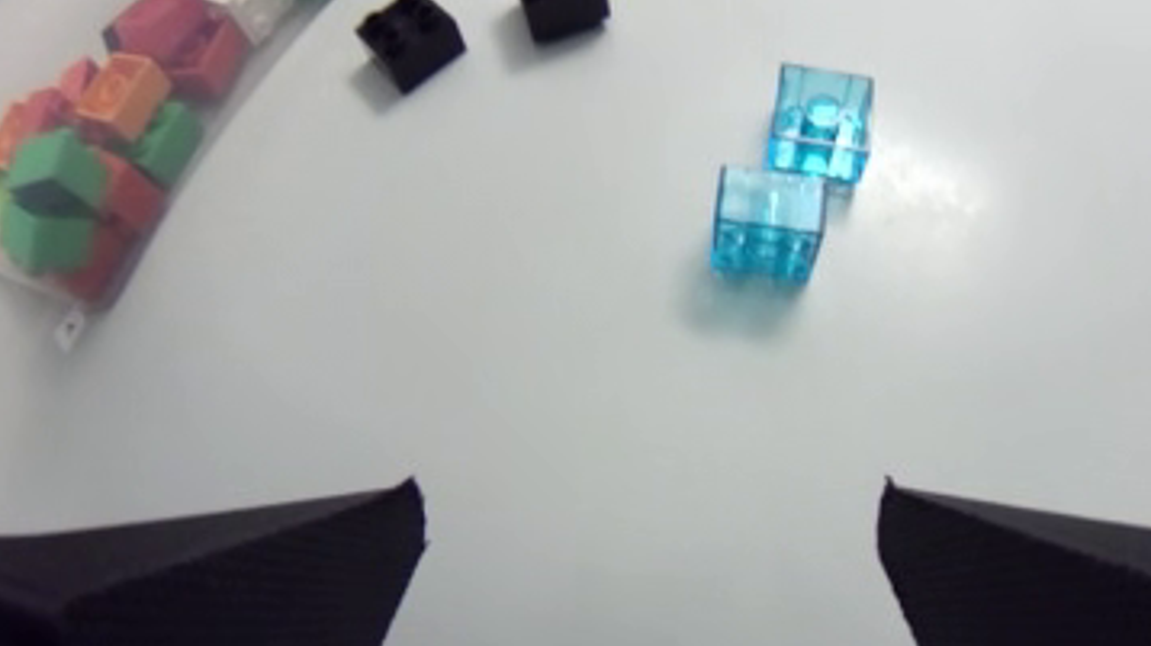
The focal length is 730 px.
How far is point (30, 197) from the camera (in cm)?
18.4
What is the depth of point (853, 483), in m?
0.203
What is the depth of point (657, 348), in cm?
22.2
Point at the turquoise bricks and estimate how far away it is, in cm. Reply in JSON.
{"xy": [766, 233], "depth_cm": 20.4}
